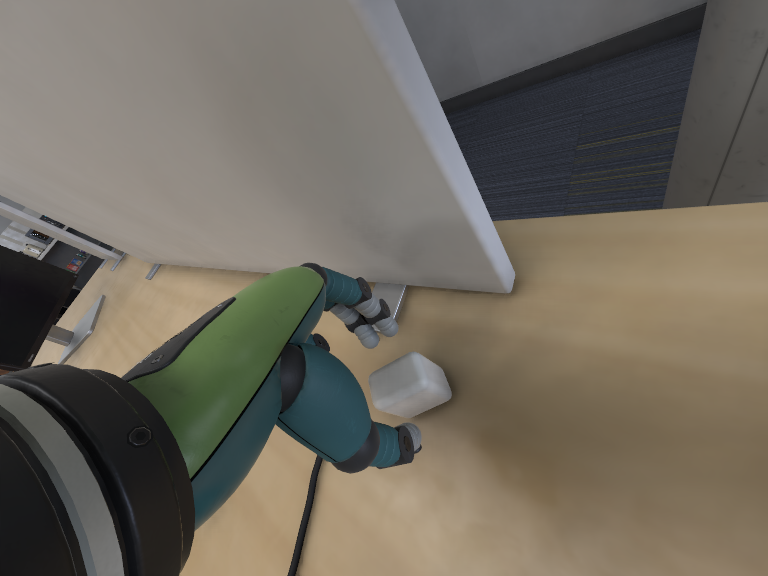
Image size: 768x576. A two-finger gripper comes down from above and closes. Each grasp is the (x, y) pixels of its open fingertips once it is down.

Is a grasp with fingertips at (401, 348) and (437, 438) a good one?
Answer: Yes

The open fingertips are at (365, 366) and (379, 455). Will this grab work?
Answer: No

